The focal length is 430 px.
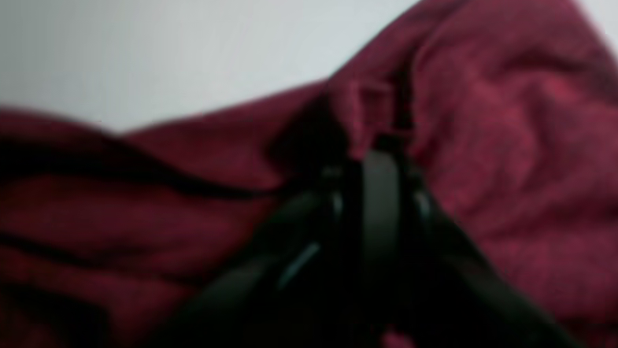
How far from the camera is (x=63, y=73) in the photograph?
0.417 feet

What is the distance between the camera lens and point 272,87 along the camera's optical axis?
137 millimetres

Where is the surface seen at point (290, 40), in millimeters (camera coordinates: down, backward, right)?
(-43, -143, -5)

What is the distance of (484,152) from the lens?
0.133 m

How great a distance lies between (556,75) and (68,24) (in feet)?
0.525

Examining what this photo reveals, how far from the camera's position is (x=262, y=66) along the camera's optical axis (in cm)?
13.8

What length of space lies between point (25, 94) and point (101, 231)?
0.142 ft

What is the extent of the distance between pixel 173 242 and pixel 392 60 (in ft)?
0.288

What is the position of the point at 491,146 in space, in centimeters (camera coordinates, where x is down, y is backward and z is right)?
(-0.9, -13.4, 6.0)

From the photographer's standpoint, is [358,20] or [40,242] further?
[358,20]

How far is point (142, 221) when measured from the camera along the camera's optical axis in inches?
4.51

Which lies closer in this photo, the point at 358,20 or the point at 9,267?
the point at 9,267

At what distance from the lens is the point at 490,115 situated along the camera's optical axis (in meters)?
0.138

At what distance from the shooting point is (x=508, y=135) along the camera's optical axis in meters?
0.137

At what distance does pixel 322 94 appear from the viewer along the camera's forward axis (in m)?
0.133

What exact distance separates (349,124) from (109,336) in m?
0.081

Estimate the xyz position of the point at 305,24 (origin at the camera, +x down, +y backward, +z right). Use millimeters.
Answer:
(-49, -147, 0)

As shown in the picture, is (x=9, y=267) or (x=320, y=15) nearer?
(x=9, y=267)

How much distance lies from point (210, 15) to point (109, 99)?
0.132ft

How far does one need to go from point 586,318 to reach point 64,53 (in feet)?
0.575

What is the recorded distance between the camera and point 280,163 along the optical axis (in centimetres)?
12.6
